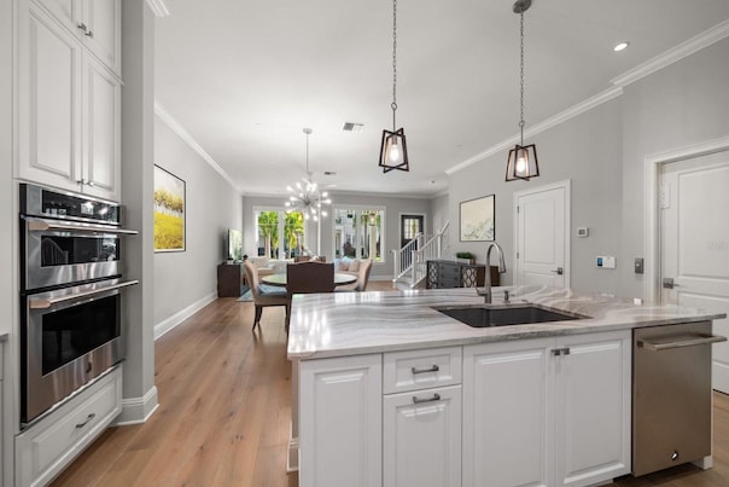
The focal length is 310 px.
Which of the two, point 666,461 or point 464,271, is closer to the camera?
point 666,461

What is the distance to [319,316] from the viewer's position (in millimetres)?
1561

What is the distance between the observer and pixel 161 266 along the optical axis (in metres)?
3.98

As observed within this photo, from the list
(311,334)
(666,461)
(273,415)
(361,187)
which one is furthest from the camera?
(361,187)

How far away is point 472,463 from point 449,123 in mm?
4074

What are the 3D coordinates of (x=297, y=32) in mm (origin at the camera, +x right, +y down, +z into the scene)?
(-527, -1663, 2474)

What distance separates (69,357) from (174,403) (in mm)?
1021

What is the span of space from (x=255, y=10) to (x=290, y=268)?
8.34ft

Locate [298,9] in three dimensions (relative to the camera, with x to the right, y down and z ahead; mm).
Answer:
(-469, -1669, 2241)

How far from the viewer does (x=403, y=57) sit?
279cm

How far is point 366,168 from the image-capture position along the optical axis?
6850 millimetres

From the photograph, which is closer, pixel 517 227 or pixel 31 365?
pixel 31 365

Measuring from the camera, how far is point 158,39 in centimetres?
257

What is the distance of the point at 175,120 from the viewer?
4234 millimetres

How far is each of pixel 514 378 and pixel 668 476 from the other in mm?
1202

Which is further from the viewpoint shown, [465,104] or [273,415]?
[465,104]

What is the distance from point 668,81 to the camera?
279 cm

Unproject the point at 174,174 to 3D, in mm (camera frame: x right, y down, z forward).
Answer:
(-2668, -963, 4405)

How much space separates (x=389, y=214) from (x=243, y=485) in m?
8.85

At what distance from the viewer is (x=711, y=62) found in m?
2.50

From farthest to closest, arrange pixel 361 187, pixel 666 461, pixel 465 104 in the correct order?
1. pixel 361 187
2. pixel 465 104
3. pixel 666 461

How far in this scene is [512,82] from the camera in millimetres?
3225

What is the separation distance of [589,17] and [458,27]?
0.95 m
